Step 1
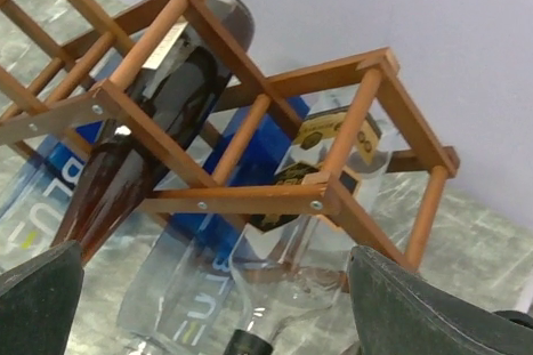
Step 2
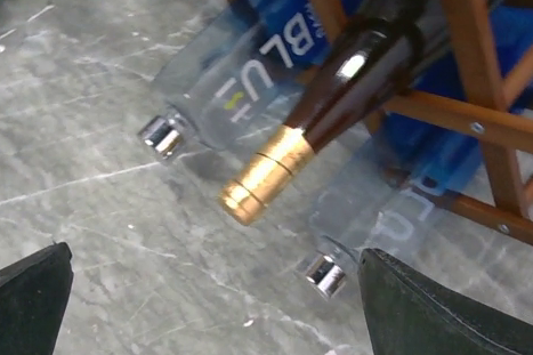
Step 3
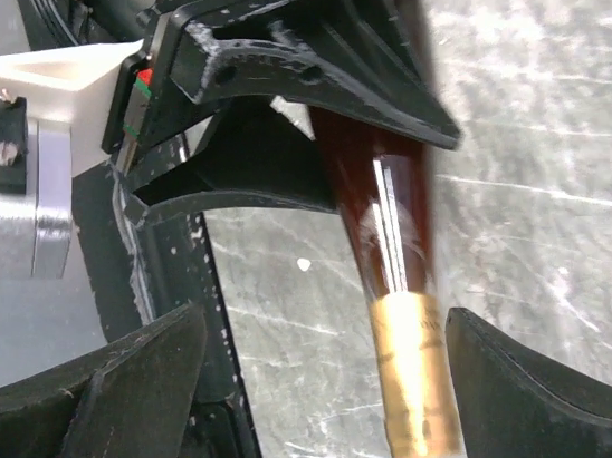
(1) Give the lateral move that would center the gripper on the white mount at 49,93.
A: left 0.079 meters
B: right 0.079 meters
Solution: A
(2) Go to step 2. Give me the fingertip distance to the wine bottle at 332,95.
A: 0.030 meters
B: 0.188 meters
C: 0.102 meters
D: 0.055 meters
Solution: B
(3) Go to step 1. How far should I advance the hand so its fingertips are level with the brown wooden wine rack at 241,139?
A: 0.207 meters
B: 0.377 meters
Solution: A
